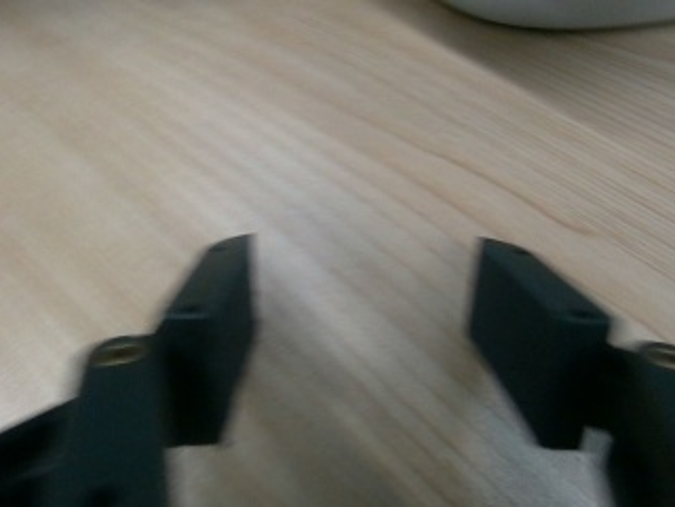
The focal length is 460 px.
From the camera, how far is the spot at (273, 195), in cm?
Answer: 12.8 cm.
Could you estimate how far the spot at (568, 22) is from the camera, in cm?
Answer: 16.2 cm.
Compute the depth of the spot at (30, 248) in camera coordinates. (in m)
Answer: 0.115 m.
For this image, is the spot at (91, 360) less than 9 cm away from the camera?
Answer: Yes.
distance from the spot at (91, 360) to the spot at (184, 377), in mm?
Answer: 13 mm.
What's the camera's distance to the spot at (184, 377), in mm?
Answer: 68 mm.
